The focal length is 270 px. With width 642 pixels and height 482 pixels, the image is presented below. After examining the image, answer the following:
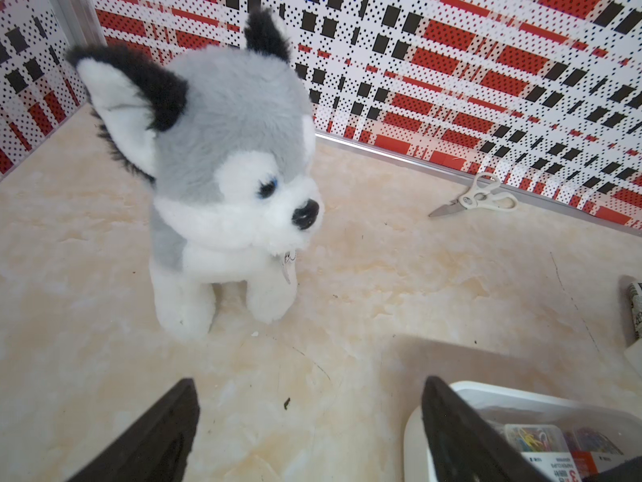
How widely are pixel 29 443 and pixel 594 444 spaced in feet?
1.567

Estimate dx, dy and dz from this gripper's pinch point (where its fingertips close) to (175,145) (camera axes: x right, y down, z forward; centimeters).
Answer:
(-6.1, -9.0, 2.4)

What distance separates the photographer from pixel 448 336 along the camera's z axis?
13.04 inches

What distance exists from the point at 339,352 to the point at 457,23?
430 millimetres

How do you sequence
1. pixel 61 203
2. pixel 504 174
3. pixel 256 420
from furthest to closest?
pixel 504 174 → pixel 61 203 → pixel 256 420

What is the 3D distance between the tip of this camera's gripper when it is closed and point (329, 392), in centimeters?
19.3

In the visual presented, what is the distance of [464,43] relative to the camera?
393 mm

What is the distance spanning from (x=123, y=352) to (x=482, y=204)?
528 millimetres

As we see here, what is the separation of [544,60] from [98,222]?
24.53 inches

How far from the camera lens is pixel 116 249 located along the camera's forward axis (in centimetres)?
28.5

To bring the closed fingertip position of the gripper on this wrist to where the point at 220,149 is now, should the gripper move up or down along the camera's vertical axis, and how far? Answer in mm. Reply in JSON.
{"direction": "up", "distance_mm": 89}

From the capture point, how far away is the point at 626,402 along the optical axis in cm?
34.4

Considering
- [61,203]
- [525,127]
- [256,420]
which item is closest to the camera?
[256,420]

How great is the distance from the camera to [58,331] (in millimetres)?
236

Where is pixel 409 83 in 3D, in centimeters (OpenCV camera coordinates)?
(14.1, -23.8, 44.4)

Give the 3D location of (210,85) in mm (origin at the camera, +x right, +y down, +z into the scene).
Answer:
(-51, -67, 121)

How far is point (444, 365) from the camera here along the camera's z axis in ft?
1.020

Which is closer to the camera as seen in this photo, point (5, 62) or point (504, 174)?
point (5, 62)

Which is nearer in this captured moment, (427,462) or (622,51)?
(427,462)

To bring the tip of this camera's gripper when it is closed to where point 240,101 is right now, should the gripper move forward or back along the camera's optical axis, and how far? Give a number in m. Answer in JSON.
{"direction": "forward", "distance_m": 0.028}

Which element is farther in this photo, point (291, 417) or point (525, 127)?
point (525, 127)

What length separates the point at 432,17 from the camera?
0.372 m

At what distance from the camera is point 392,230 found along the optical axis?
0.398 m

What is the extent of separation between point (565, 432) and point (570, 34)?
45.0 cm

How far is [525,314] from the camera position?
0.376m

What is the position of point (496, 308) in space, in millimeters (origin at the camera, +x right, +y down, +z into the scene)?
(231, 83, 370)

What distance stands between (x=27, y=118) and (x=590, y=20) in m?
0.761
